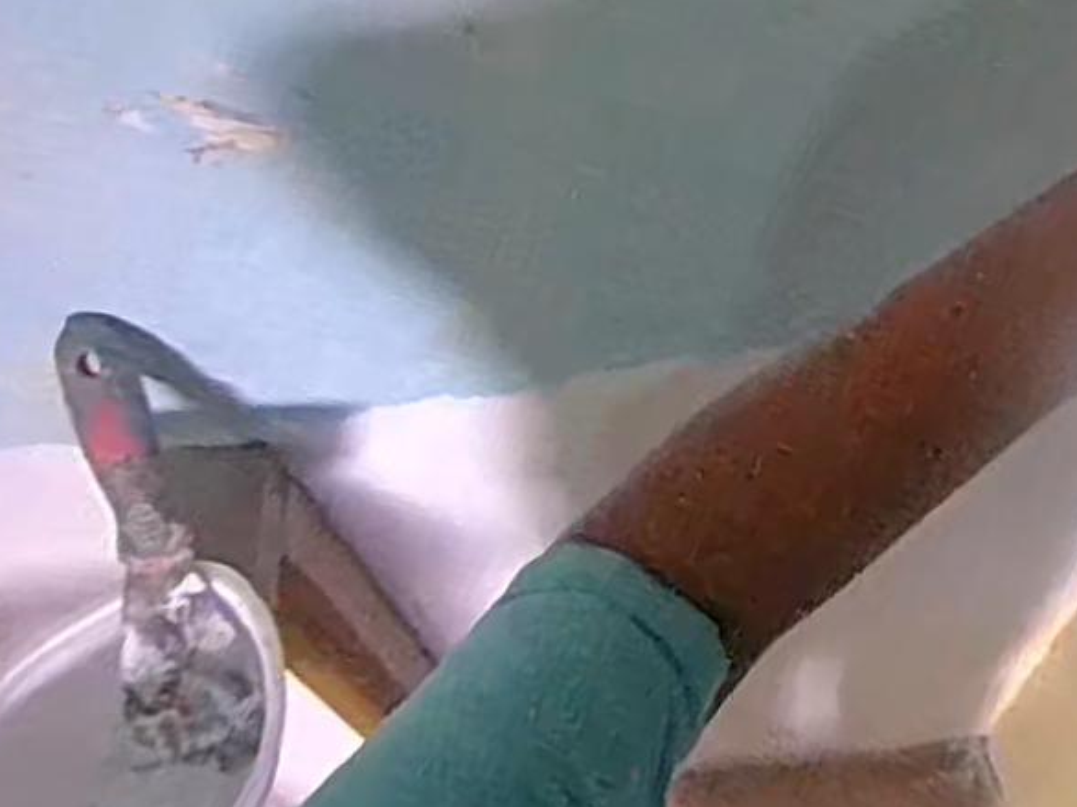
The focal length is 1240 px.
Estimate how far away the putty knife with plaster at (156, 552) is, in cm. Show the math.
Edge pixels: (120, 319), (204, 767)
True span ≈ 20.2 cm
Apparent span = √((204 - 120)² + (767 - 319)²) = 456 px
Depth = focal length · true span / apparent span = 1240 · 20.2 / 456 = 54.9 cm
